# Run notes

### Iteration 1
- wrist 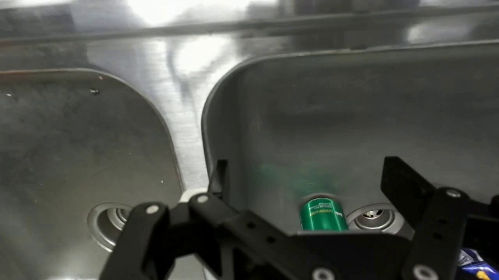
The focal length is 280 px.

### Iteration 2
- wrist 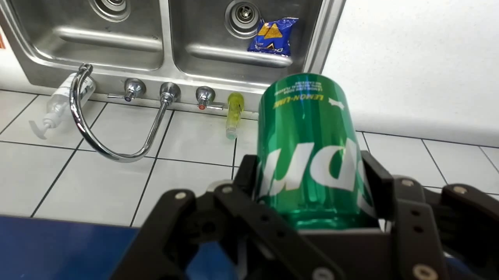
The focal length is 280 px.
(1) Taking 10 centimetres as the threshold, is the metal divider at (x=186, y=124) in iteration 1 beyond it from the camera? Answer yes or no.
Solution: yes
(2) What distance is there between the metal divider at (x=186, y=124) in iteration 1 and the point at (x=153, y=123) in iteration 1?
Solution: around 16.4 centimetres
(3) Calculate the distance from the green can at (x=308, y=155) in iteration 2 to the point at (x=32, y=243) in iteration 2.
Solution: around 23.4 centimetres
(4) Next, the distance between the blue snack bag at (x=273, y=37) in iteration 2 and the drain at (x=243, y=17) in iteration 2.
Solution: around 14.0 centimetres
